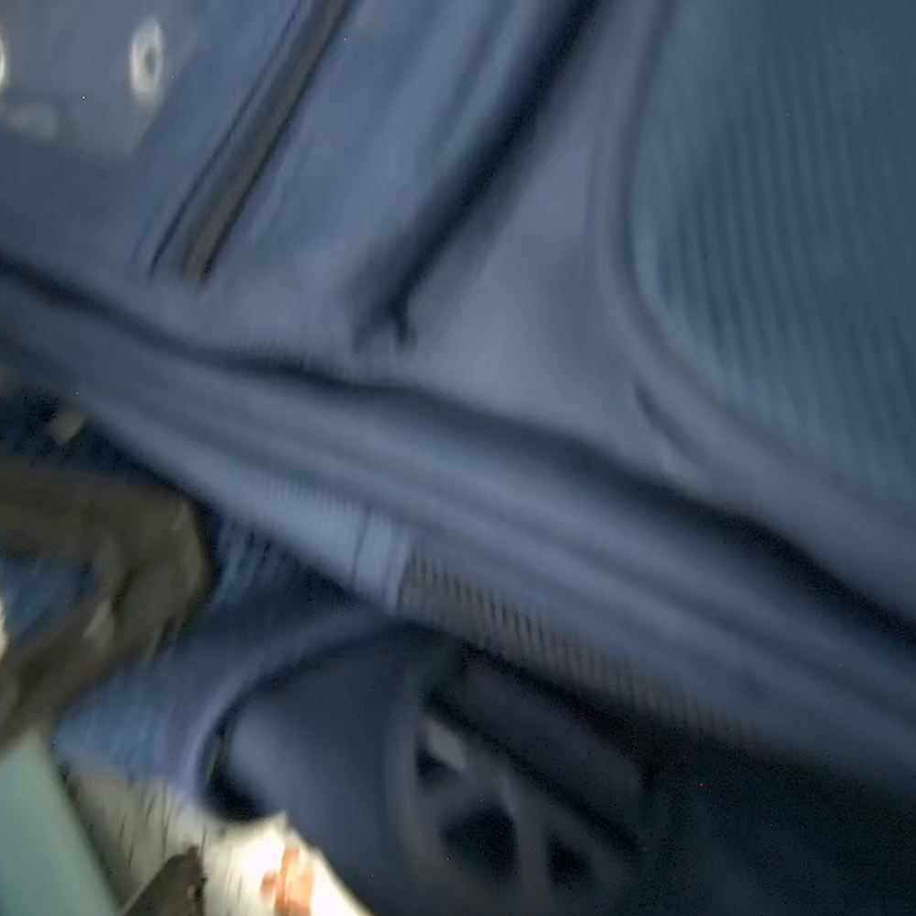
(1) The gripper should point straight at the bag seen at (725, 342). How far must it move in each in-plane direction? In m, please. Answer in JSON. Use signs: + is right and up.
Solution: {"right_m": 0.034, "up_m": 0.077}
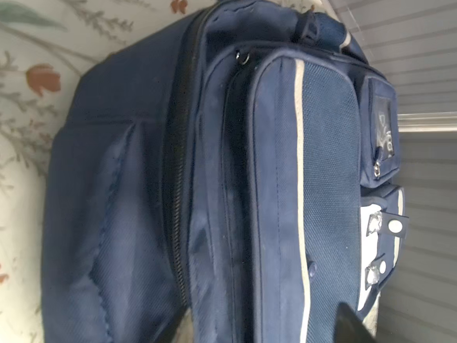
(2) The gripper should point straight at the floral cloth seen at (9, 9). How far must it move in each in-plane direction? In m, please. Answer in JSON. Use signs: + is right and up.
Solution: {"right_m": -0.123, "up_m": 0.095}
